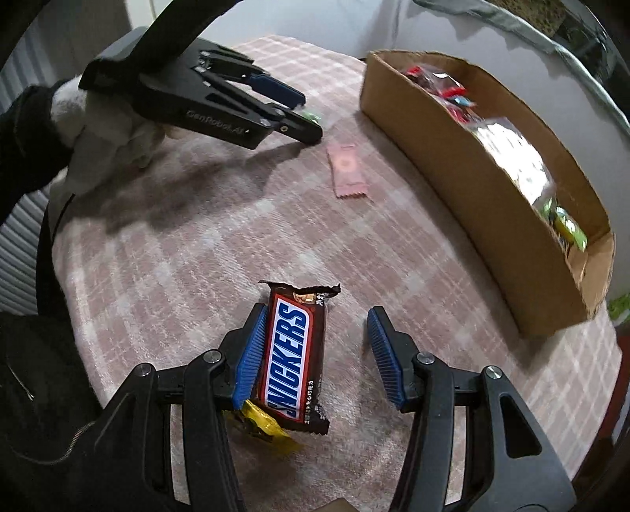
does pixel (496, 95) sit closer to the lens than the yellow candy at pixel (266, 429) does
No
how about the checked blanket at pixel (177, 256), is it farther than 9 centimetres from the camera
Yes
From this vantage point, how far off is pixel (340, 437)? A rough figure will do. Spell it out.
Ten centimetres
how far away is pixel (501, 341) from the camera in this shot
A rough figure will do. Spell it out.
Twelve centimetres
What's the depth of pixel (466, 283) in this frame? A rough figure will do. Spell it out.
Fourteen centimetres
